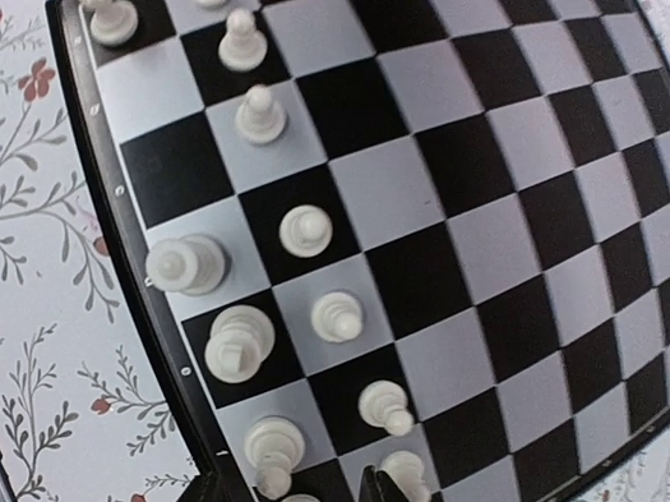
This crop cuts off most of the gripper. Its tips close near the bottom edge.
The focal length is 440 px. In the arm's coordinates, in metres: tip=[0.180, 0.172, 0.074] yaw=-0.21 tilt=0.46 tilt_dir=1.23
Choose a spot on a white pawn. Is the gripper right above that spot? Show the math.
White pawn: pixel (244, 45)
Where the gripper would land: (281, 437)
Error right in the picture ≈ -0.011 m
Error up in the picture ≈ 0.128 m
Picture right, in the arm's axes = (cos(yaw), sin(yaw)) = (cos(-0.21), sin(-0.21)) = (0.978, -0.208)
Picture up, in the arm's axes = (-sin(yaw), cos(yaw)) = (0.208, 0.978)
Move = error right × picture right + error up × picture up = -0.011 × (0.978, -0.208) + 0.128 × (0.208, 0.978) = (0.016, 0.127) m
New position = tip + move = (0.180, 0.172) + (0.016, 0.127) = (0.196, 0.299) m
Distance to move = √(0.016² + 0.127²) = 0.128 m
Lined up (within 0.02 m)? 0.128 ≥ 0.02, so no
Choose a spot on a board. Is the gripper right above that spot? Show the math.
Board: pixel (488, 138)
Where the gripper would land: (281, 437)
Error right in the picture ≈ 0.077 m
Error up in the picture ≈ 0.099 m
Picture right, in the arm's axes = (cos(yaw), sin(yaw)) = (cos(-0.21), sin(-0.21)) = (0.978, -0.208)
Picture up, in the arm's axes = (-sin(yaw), cos(yaw)) = (0.208, 0.978)
Move = error right × picture right + error up × picture up = 0.077 × (0.978, -0.208) + 0.099 × (0.208, 0.978) = (0.096, 0.081) m
New position = tip + move = (0.180, 0.172) + (0.096, 0.081) = (0.276, 0.253) m
Distance to move = √(0.096² + 0.081²) = 0.126 m
Lined up (within 0.02 m)? 0.126 ≥ 0.02, so no
